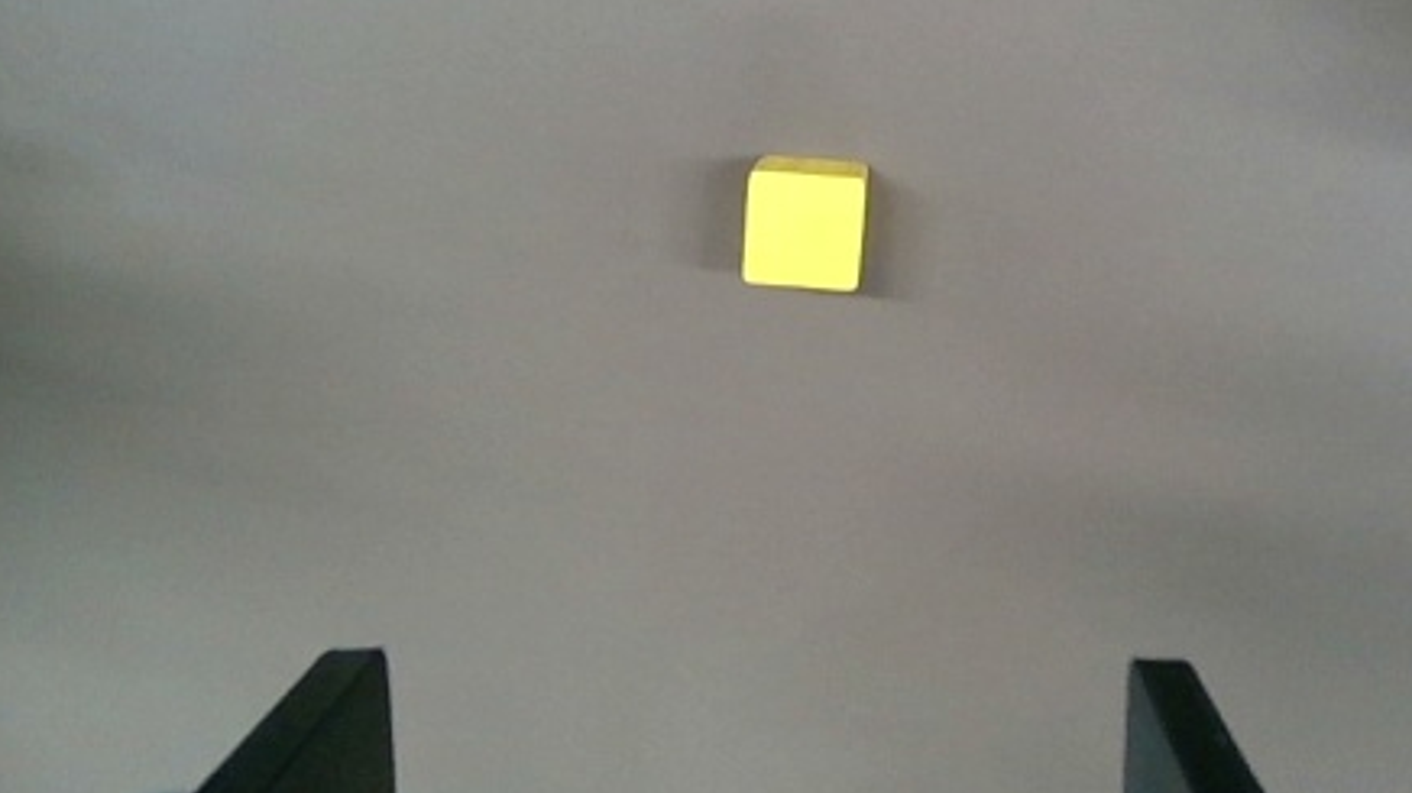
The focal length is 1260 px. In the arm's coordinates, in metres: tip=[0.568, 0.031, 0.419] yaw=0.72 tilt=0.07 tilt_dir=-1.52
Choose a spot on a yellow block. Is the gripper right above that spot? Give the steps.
Yellow block: pixel (804, 205)
Spot straight below the gripper: (855, 229)
Offset right in the image ≈ -0.021 m
Offset up in the image ≈ 0.009 m
Image right, in the arm's axes = (cos(yaw), sin(yaw)) = (cos(0.72), sin(0.72)) = (0.752, 0.659)
Image up, in the arm's axes = (-sin(yaw), cos(yaw)) = (-0.659, 0.752)
Move = offset right × image right + offset up × image up = -0.021 × (0.752, 0.659) + 0.009 × (-0.659, 0.752) = (-0.022, -0.007) m
Target = tip + move = (0.568, 0.031) + (-0.022, -0.007) = (0.546, 0.024) m
Distance to move = √((-0.022)² + (-0.007)²) = 0.023 m
Lined up (within 0.02 m)? 0.023 ≥ 0.02, so no
